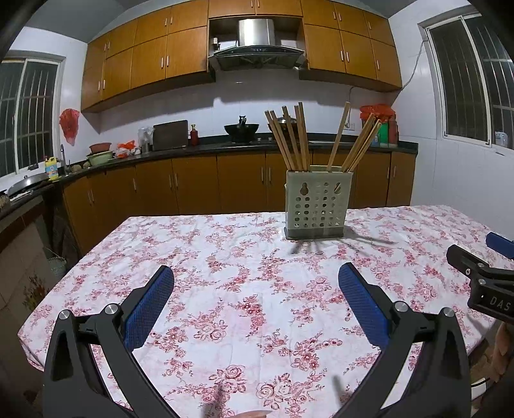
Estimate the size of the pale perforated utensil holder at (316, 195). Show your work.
Real span ≈ 15.6 cm
Opposite edges: (317, 238), (319, 165)
Span in the image = √((319 − 317)² + (238 − 165)²) = 73 px
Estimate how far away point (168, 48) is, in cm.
128.7
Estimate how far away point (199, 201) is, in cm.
161.8
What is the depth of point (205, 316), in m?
0.225
